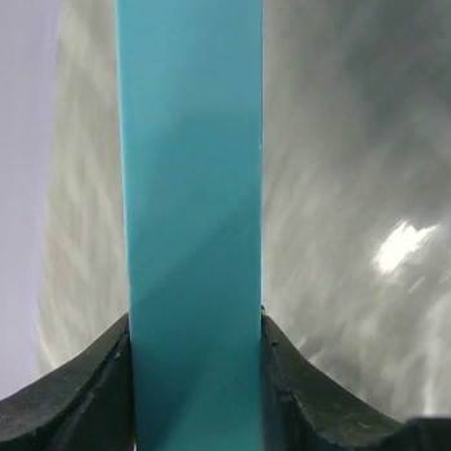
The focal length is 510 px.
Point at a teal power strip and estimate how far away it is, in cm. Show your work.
Location: (187, 8)
Opposite edges: (126, 221), (260, 221)
Apparent size = 260 - 126 = 134 px
Actual size ~ 3.0 cm
Distance from the camera = focal length * actual size / apparent size = 510 * 3.0 / 134 = 11.4 cm
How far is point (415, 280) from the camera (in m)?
0.19
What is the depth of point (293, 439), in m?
0.07
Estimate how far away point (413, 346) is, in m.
0.20
